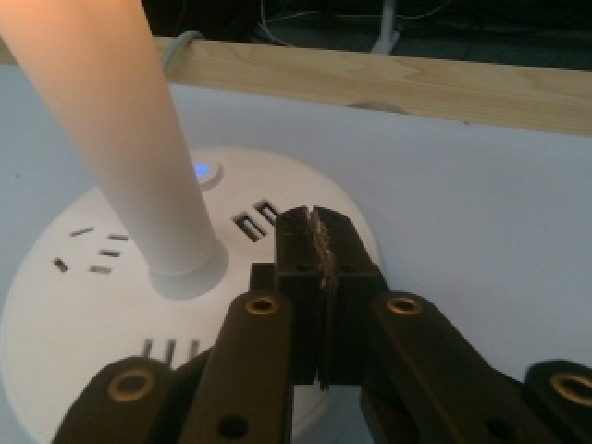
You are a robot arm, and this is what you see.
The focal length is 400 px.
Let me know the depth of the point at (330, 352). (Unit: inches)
3.2 in

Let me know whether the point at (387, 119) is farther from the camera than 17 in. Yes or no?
no

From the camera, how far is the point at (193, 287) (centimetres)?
11.1 cm

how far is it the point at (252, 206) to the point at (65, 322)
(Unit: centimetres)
6.6 cm

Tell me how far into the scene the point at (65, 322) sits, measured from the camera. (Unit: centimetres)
11.0 cm

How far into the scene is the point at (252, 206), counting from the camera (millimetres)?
135 mm

